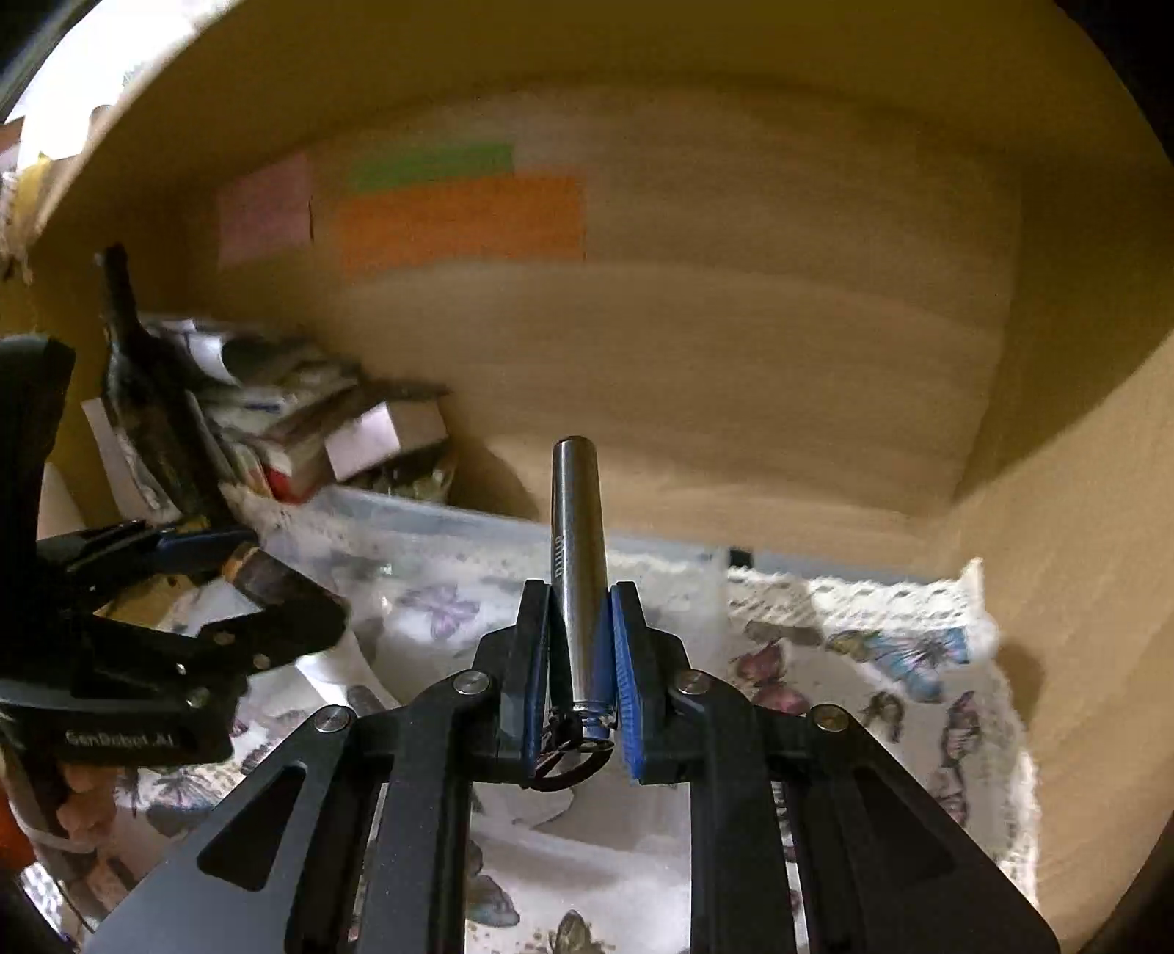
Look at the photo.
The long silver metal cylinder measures 1.4 cm across.
